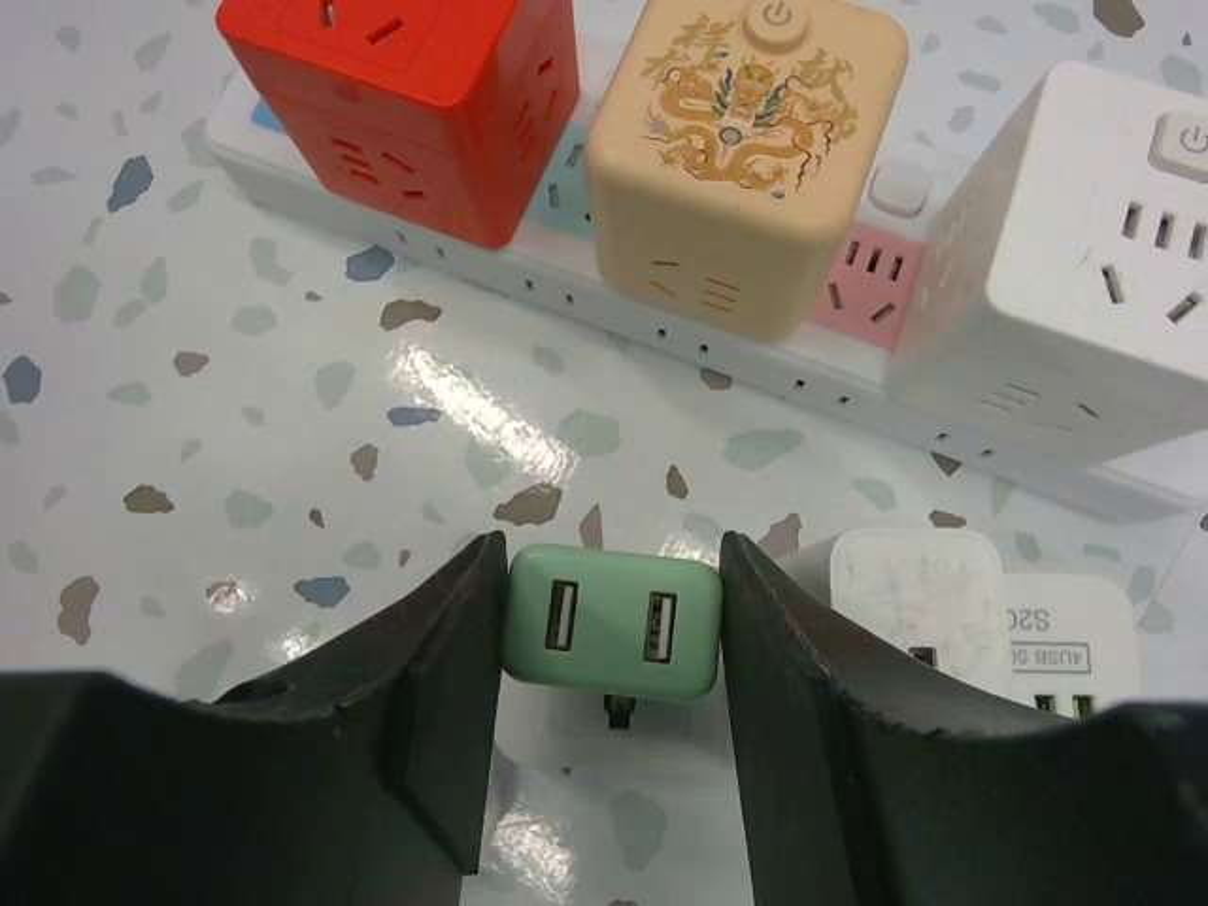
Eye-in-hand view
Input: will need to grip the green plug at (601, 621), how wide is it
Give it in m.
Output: Around 0.024 meters across.
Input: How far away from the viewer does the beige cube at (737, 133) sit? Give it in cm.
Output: I'd estimate 14.6 centimeters.
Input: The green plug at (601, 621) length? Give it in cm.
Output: My estimate is 3.7 centimeters.
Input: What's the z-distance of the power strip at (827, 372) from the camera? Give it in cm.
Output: 19.9 centimeters.
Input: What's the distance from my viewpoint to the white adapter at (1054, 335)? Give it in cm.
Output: 13.8 centimeters or so.
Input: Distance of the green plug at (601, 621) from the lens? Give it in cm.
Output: Looks like 13.1 centimeters.
